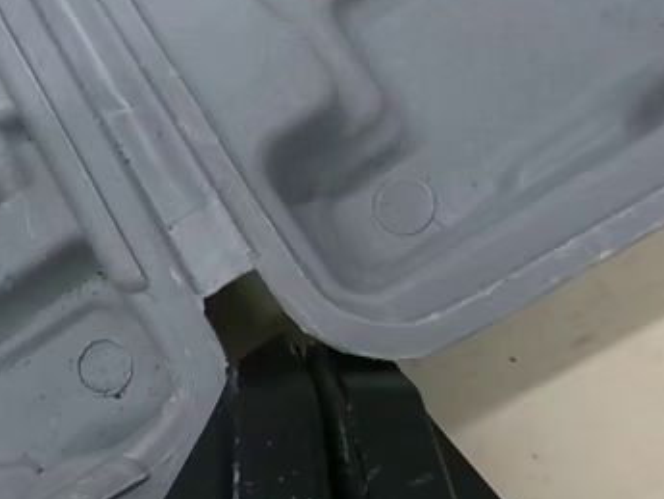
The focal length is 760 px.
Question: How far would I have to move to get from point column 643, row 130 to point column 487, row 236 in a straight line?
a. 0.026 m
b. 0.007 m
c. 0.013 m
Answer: a. 0.026 m

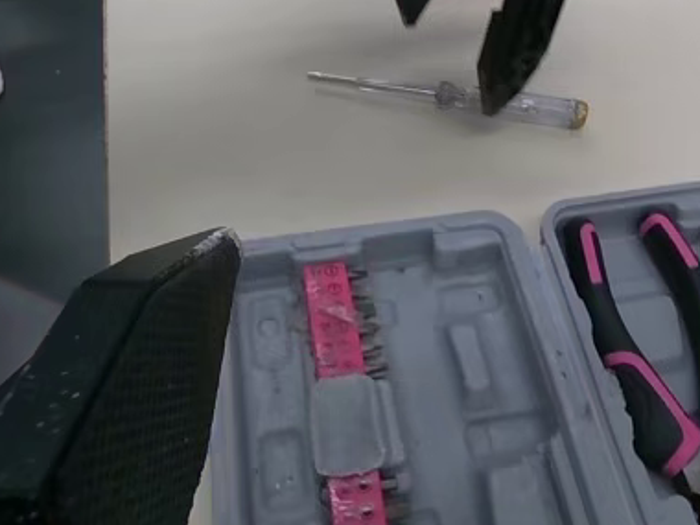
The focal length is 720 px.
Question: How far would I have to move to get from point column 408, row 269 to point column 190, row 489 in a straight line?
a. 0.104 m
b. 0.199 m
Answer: b. 0.199 m

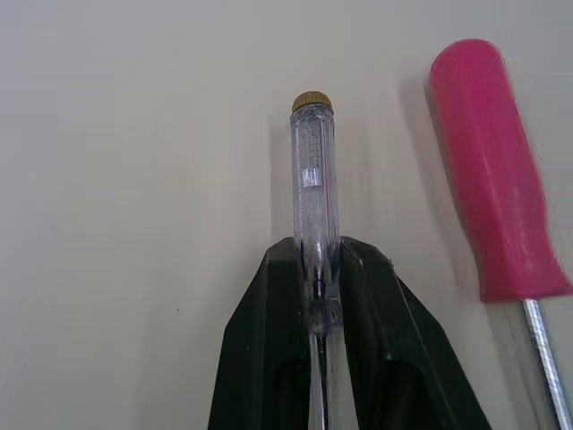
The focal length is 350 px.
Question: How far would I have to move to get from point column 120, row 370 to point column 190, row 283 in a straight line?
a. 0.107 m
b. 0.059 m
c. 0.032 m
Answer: c. 0.032 m

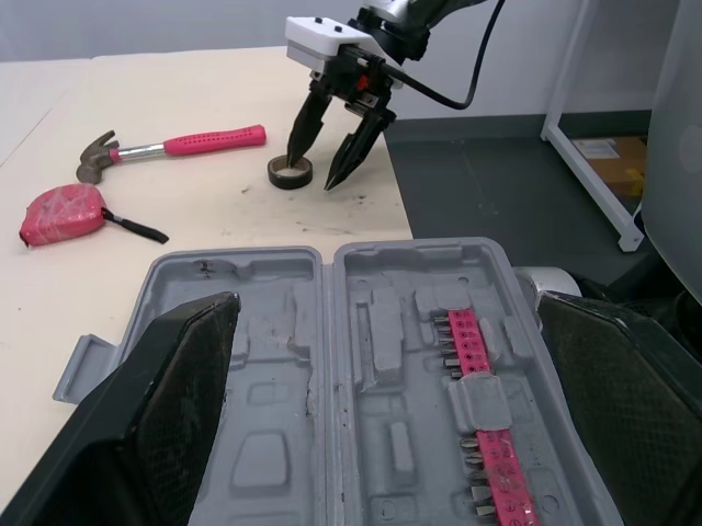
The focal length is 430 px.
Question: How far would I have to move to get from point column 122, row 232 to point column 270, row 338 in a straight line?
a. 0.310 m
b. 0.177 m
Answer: b. 0.177 m

